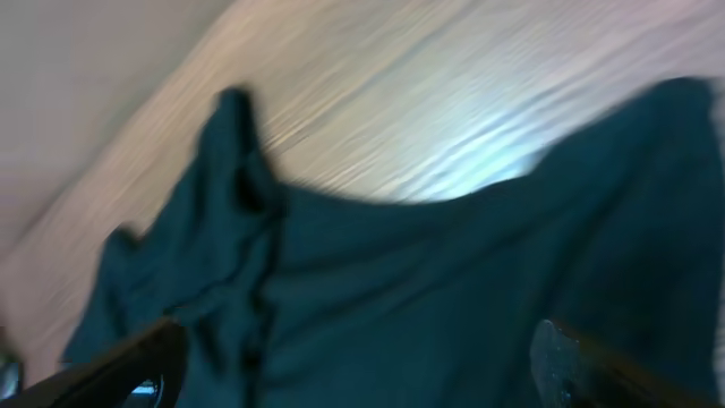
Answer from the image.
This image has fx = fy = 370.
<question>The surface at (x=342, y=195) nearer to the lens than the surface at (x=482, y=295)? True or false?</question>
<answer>false</answer>
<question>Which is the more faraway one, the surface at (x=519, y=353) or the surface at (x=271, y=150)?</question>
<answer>The surface at (x=271, y=150) is further away.</answer>
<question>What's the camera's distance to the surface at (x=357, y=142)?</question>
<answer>I'd say 297 mm.</answer>
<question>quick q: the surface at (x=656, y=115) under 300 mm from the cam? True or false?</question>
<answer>true</answer>
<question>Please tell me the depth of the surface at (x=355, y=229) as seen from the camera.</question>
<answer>Its depth is about 294 mm.</answer>
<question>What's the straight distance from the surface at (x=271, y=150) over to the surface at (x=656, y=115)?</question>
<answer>approx 282 mm</answer>
